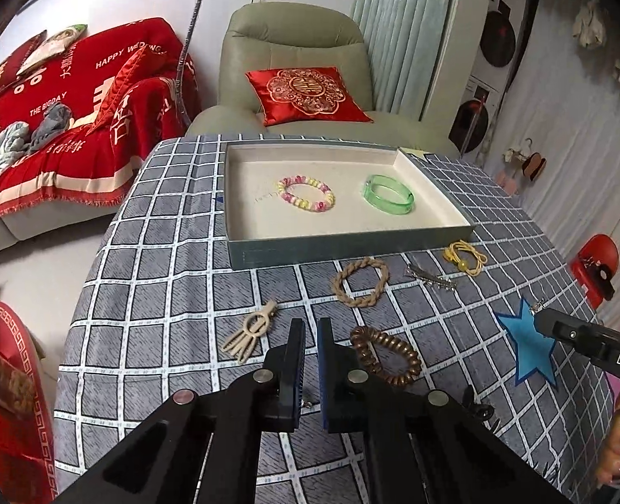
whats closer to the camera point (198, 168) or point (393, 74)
point (198, 168)
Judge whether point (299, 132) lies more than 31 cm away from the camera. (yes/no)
Yes
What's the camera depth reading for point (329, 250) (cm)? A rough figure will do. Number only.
23
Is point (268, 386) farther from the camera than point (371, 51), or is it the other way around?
point (371, 51)
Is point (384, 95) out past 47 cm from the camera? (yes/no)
Yes
